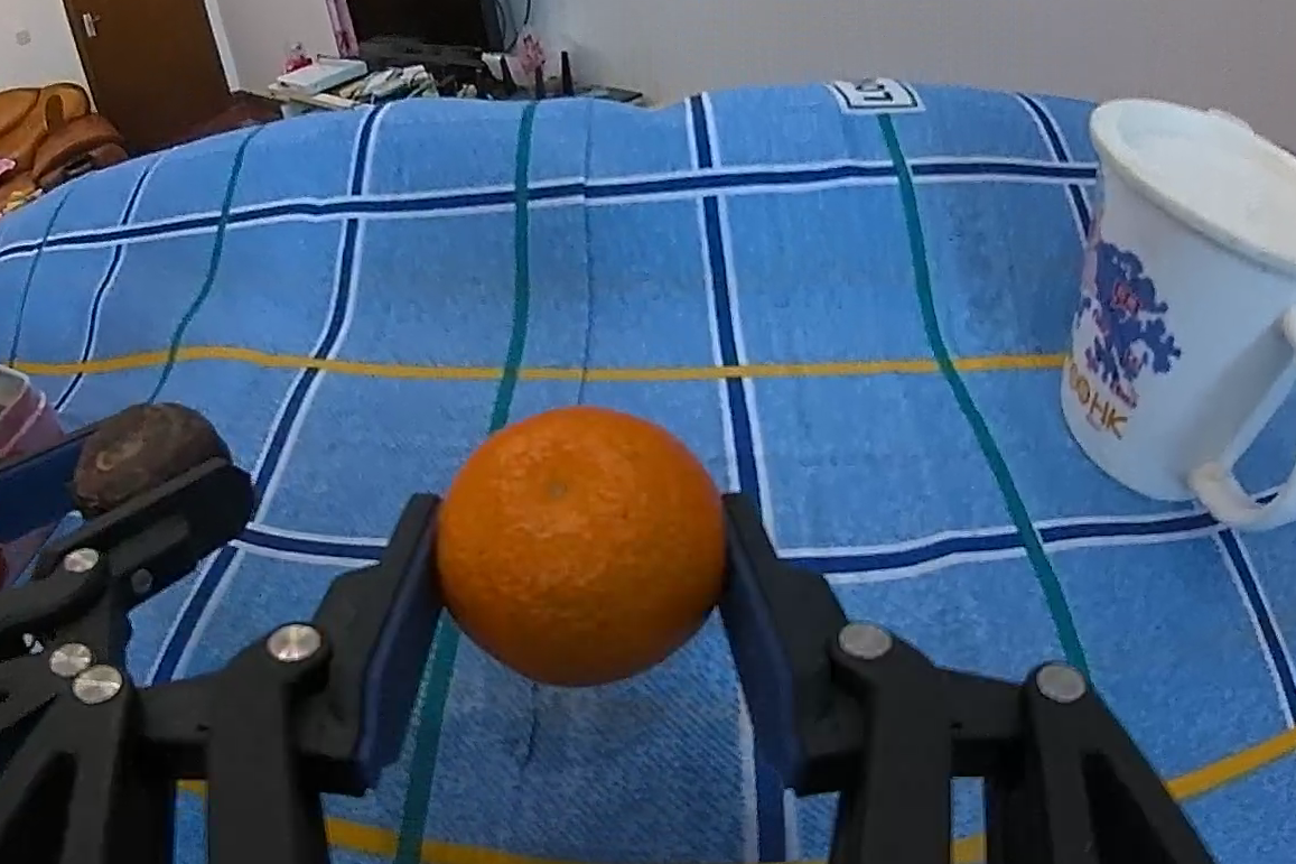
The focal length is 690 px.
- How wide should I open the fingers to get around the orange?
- ~4.3 cm
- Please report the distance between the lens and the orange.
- ~9.3 cm
